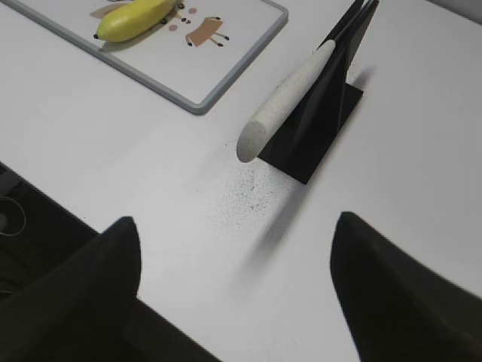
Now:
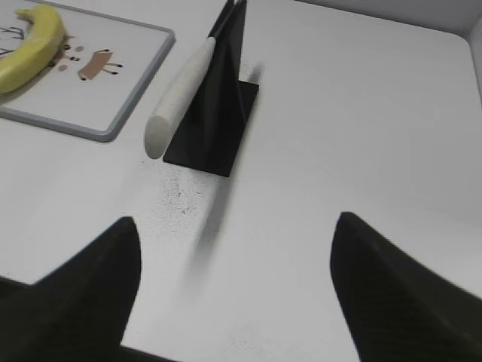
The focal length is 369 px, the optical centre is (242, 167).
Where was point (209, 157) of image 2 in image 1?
[292, 158]
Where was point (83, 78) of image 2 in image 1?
[190, 44]
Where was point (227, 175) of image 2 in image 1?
[305, 182]
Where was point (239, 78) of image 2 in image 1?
[346, 81]
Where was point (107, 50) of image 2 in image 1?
[218, 19]
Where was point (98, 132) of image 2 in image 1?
[191, 103]
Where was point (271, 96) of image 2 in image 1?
[374, 106]
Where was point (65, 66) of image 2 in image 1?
[176, 27]
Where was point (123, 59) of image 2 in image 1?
[230, 31]
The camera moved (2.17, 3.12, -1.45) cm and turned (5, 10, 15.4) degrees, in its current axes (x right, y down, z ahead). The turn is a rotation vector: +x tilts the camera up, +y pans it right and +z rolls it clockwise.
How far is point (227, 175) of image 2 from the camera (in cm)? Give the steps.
Same point in image 1: (305, 182)
Lens distortion: small
With the camera's turn undone = (305, 182) rotated by (-5, -10, -15.4) degrees = (247, 205)
Disparity in y = 205 - 175 = 30 px
Pixels from centre = 205 - 167 = 38 px
Depth = (focal length × move down - pixels from centre × move ahead) / disparity = (369 × 3.12 - 38 × (-1.45)) / 30 = (1151.28 - (-55.1)) / 30 = 1206.38 / 30 = 40.2 cm
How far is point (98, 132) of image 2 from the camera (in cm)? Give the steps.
Same point in image 1: (191, 103)
Lens distortion: small
With the camera's turn undone = (191, 103) rotated by (-5, -10, -15.4) degrees = (113, 159)
Disparity in y = 159 - 132 = 27 px
Pixels from centre = 159 - 167 = -8 px
Depth = (focal length × move down - pixels from centre × move ahead) / disparity = (369 × 3.12 - (-8) × (-1.45)) / 27 = (1151.28 - 11.6) / 27 = 1139.68 / 27 = 42.2 cm
